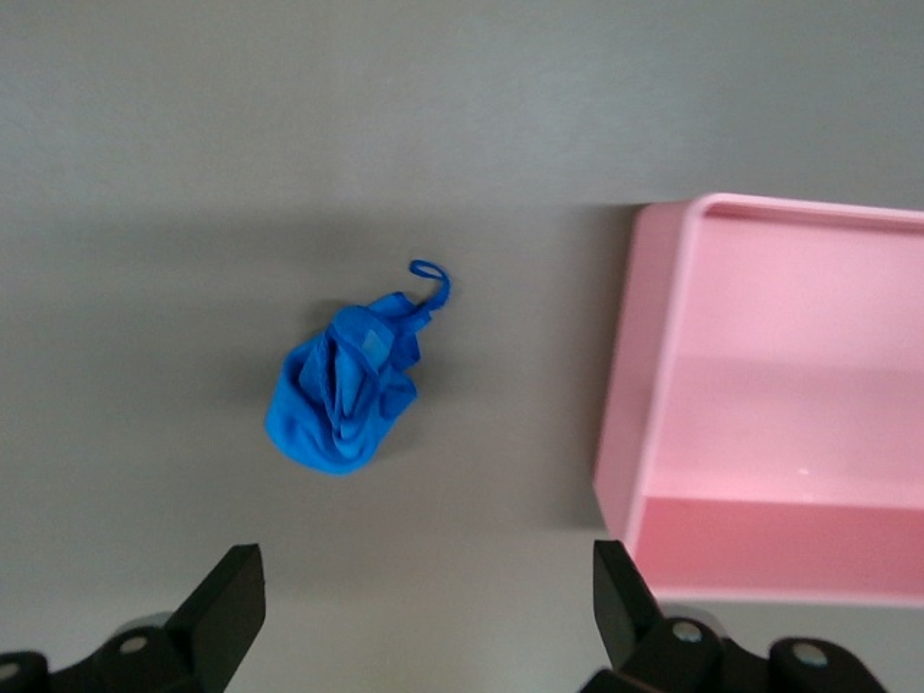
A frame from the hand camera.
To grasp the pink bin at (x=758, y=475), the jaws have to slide right.
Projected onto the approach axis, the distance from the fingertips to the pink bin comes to 26.0 cm.
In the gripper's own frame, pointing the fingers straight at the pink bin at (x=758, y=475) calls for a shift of 24.2 cm to the right and 7.0 cm down.
